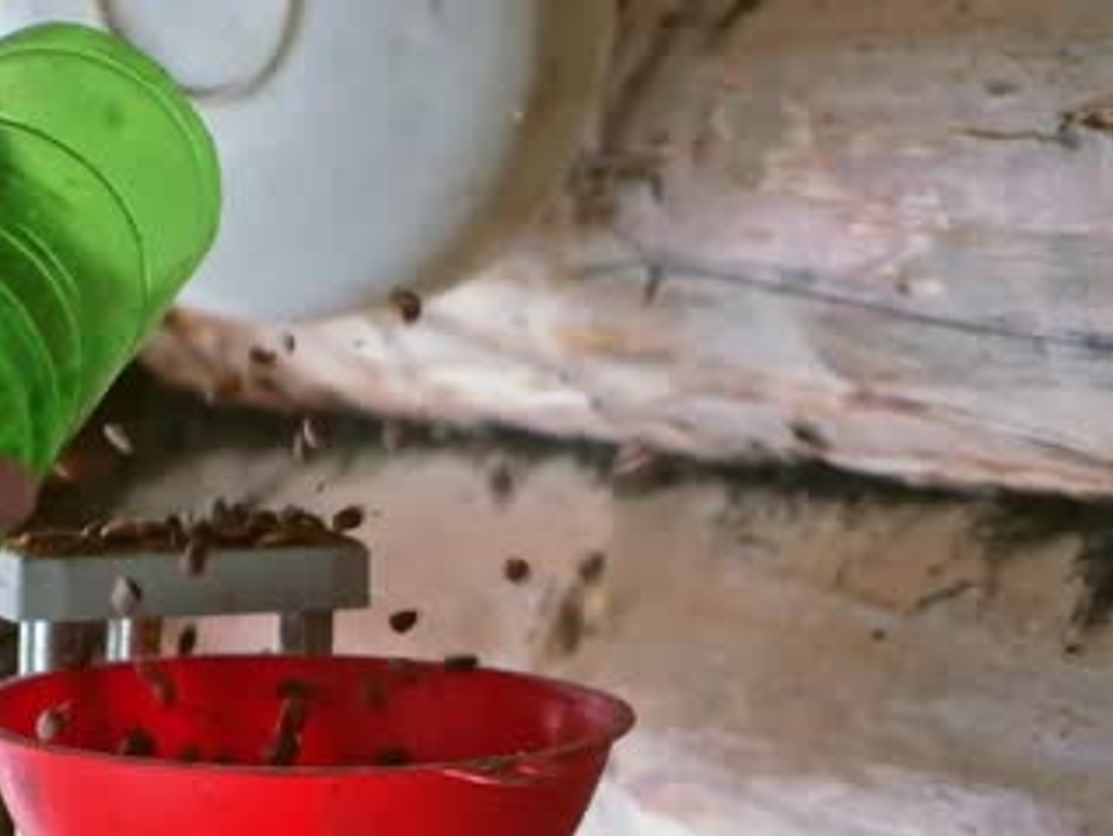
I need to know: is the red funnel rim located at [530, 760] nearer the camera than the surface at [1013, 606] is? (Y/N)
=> Y
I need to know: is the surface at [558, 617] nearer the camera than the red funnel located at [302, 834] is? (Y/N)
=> N
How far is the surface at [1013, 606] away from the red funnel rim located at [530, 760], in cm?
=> Straight line: 26.5cm.
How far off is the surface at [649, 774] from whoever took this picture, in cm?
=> The surface at [649, 774] sits about 129.4cm away.
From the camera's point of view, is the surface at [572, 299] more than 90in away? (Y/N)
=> N
